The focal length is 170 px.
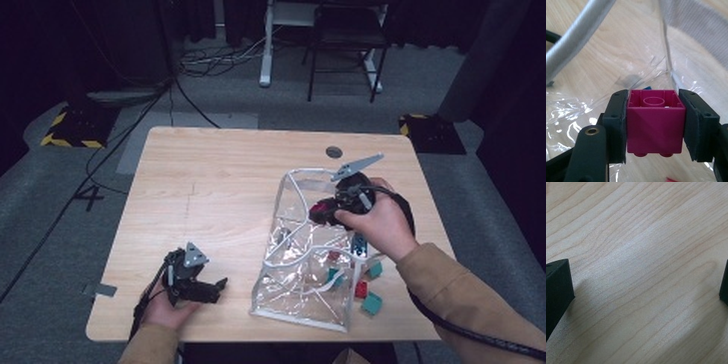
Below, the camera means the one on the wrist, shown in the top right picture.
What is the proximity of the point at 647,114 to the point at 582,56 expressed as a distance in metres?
0.264

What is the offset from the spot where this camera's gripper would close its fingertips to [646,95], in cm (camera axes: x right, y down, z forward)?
(-0.3, -0.3, 2.1)

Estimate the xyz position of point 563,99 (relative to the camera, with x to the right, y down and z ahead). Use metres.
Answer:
(-0.128, 0.015, 0.285)

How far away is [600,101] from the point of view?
27.3cm

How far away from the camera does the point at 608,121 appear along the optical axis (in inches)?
2.87

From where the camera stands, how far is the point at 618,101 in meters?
0.090

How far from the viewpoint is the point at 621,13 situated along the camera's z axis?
344 millimetres

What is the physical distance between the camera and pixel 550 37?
1.019 ft

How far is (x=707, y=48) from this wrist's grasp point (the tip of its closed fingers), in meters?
0.059

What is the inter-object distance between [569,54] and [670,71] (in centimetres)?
22.5

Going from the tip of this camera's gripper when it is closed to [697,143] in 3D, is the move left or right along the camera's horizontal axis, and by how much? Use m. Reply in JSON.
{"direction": "right", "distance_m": 0.017}

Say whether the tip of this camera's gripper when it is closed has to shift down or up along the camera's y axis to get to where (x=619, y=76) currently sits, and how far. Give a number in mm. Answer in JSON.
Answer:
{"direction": "up", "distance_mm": 32}

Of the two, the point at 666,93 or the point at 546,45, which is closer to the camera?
the point at 666,93

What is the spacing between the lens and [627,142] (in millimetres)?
93

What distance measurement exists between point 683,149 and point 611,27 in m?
0.262

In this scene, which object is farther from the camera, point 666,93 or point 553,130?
point 553,130

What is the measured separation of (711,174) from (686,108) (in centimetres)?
17.2

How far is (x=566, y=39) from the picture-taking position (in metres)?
0.065

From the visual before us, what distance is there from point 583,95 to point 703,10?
0.229 m

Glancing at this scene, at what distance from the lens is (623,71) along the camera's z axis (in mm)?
290

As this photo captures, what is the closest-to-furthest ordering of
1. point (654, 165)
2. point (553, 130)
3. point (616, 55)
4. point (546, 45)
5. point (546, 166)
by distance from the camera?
point (546, 166) < point (654, 165) < point (553, 130) < point (616, 55) < point (546, 45)

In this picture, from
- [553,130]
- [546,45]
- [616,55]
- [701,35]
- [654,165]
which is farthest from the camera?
[546,45]

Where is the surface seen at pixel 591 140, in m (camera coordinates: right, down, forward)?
(-0.017, 0.019, 0.064)

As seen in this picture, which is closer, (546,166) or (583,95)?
(546,166)

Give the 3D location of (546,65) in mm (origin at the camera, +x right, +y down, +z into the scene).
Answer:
(-36, -10, 65)

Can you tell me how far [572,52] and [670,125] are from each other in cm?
6.1

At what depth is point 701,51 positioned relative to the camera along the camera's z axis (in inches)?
11.14
